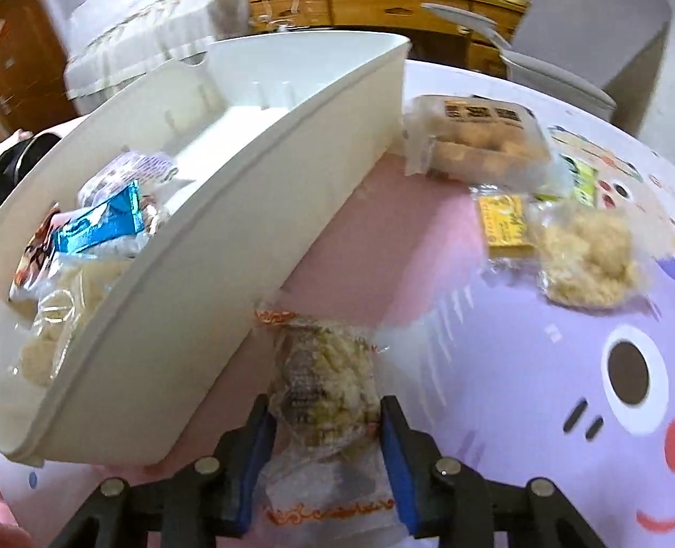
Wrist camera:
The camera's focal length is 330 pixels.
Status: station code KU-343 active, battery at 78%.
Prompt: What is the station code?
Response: KU-343

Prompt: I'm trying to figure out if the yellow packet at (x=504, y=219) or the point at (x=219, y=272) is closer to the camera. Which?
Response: the point at (x=219, y=272)

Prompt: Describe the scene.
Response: A black gripper with blue-lined fingers reaches over a table with a colourful cartoon-patterned surface. A white bin on the left contains several wrapped items, and more packets lie on the table to the right. A chair and wooden furniture with drawers are in the background.

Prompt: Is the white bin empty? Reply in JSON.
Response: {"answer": "no"}

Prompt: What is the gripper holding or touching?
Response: It is holding a clear plastic packet with orange-red printing and pale, crumbly-looking contents.

